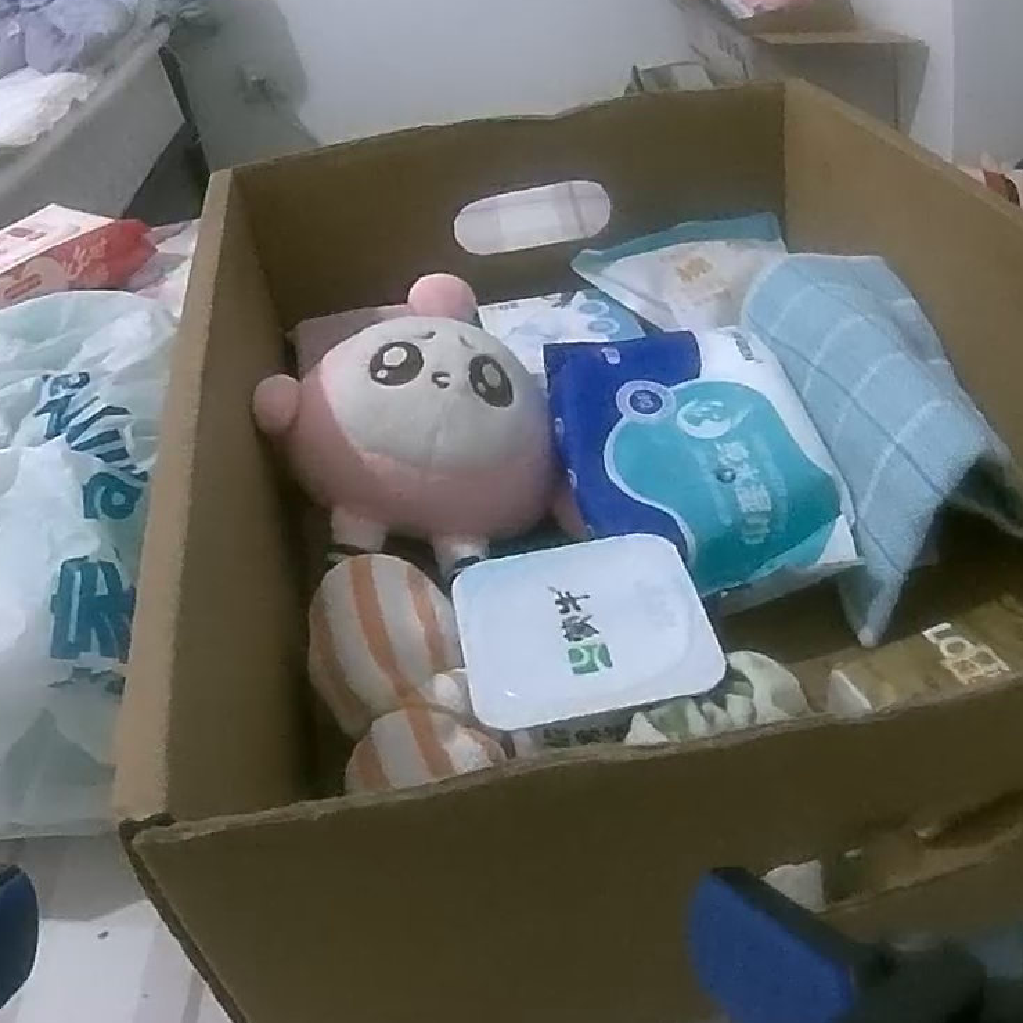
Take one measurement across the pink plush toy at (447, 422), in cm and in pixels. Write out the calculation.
Actual span ≈ 8.3 cm
Edges: (322, 502), (526, 372)
Span in pixels = sqrt((526 - 322)^2 + (502 - 372)^2) = 242 px
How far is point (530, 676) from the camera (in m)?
0.24
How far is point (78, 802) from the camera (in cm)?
29.6
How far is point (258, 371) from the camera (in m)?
0.37
